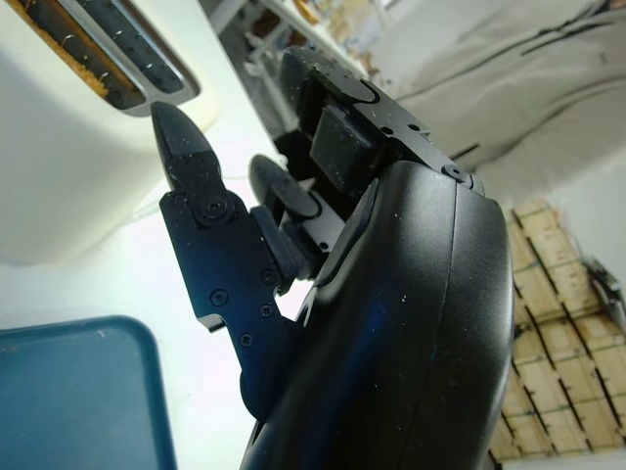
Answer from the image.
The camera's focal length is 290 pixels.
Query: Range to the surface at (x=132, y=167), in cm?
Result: 15.6
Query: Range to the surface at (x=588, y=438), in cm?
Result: 226.6
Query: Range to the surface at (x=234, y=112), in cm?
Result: 53.3
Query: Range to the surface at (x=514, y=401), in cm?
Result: 268.4
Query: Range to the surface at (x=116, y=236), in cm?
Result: 27.2
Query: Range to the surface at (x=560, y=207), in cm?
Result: 269.7
